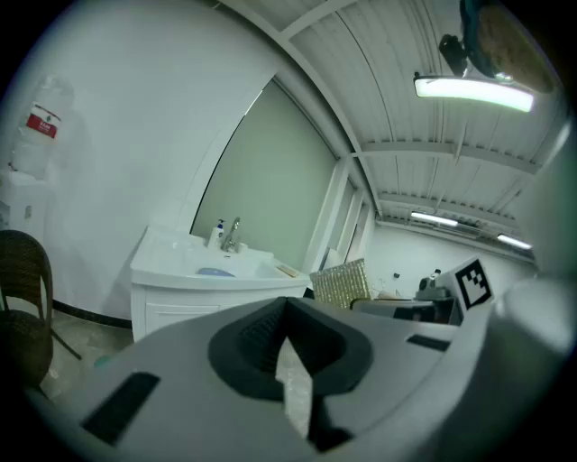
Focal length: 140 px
extra depth of point (403, 208) over point (407, 172) (metres): 1.21
extra depth of point (319, 248) over point (254, 273) (metres): 0.90
extra depth of point (400, 252) over point (195, 126) (metres): 3.02
point (398, 175) distance from lens (metres): 2.20
range point (195, 126) to point (400, 252) (metres): 5.37
